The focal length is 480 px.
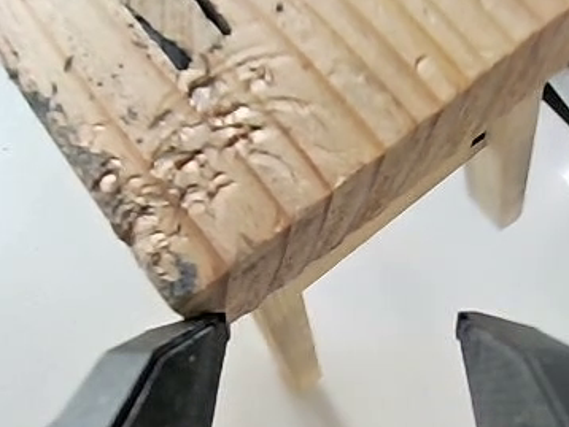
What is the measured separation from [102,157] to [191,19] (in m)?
0.033

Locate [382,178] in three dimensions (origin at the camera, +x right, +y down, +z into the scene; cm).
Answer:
(2.0, -0.7, 9.9)

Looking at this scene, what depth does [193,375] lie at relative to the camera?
0.080 metres

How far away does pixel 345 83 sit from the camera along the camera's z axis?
3.79 inches

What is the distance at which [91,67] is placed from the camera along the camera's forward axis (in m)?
0.105

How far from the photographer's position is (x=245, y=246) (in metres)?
0.087

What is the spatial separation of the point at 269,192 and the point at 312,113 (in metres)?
0.017

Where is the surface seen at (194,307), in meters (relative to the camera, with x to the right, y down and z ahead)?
(-0.016, 0.017, 0.090)

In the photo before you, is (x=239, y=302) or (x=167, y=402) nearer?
(x=167, y=402)

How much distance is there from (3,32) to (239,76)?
0.049m

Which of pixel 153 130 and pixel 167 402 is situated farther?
pixel 153 130

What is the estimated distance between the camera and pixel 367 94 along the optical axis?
0.311 feet

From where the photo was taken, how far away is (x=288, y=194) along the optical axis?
89 mm

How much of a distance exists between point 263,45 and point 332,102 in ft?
0.059

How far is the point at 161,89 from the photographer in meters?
0.101

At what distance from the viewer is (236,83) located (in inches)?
3.90

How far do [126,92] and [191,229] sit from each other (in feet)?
0.101

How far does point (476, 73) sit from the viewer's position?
3.69 inches

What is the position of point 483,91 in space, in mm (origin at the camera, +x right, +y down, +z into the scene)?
(41, -25, 100)

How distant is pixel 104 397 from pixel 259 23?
74 millimetres
